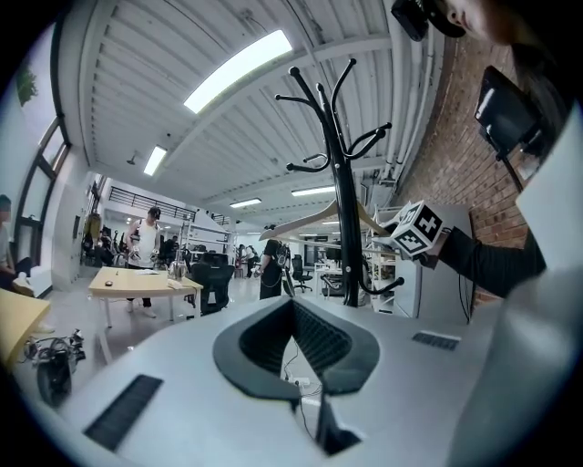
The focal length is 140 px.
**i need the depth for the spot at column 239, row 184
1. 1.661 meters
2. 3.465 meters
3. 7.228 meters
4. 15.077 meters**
2.

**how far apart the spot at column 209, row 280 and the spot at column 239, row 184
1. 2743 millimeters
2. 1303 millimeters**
1.

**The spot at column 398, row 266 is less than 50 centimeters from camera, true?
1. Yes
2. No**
2.

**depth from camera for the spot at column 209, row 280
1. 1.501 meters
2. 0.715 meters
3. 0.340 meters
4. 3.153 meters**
1.

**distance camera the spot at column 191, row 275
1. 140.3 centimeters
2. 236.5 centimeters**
1.

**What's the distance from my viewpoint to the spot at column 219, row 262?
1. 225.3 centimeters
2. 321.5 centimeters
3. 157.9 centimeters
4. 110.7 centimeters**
3.

